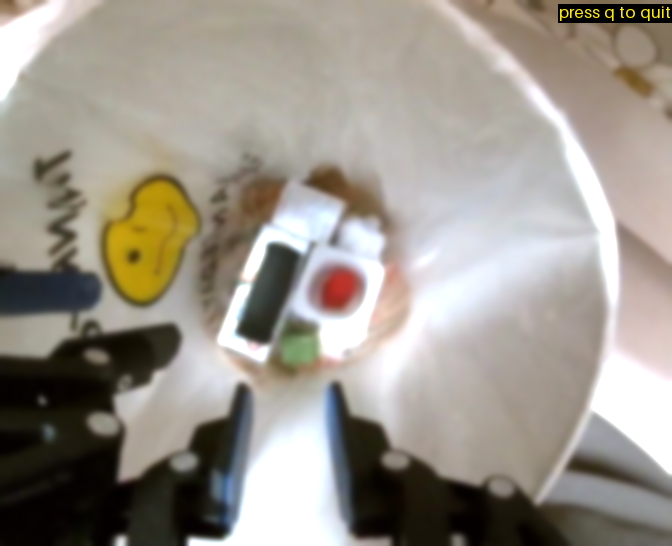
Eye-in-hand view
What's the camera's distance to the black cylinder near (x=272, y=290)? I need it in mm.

about 302 millimetres

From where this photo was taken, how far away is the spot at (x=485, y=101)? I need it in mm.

about 79 millimetres

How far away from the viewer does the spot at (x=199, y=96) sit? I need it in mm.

about 144 millimetres

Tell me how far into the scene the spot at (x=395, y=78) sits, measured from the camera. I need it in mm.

about 100 millimetres

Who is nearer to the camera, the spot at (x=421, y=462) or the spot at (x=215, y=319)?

the spot at (x=421, y=462)

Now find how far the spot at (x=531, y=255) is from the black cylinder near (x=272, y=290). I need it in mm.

about 236 millimetres

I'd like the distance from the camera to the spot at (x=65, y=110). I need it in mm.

about 108 millimetres

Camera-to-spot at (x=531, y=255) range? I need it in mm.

about 96 millimetres

